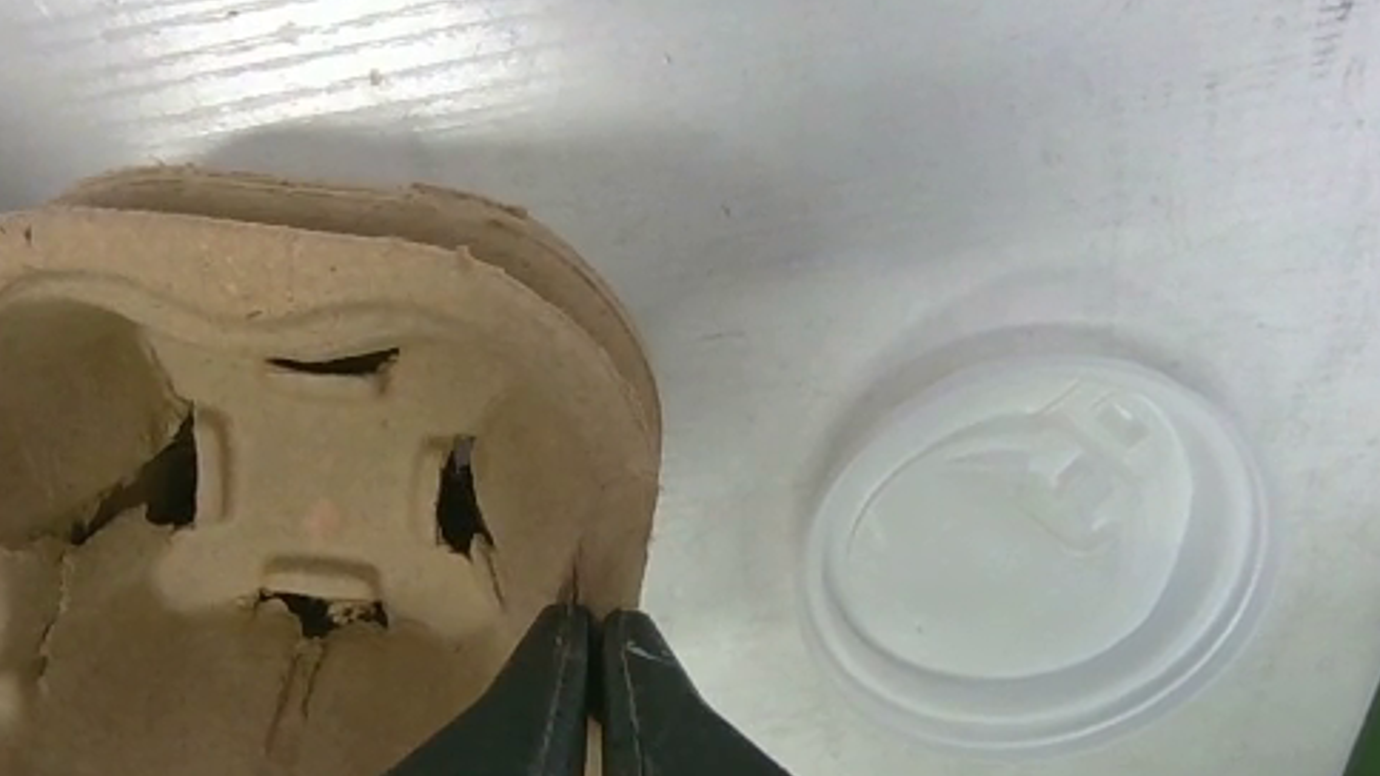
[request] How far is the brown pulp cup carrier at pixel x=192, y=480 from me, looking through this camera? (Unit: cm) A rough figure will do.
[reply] 18 centimeters
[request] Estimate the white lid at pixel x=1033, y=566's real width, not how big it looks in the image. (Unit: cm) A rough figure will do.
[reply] 10 centimeters
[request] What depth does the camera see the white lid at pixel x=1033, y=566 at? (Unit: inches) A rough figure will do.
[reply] 9 inches
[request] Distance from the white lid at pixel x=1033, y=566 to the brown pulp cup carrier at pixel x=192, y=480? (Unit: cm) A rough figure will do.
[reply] 16 centimeters
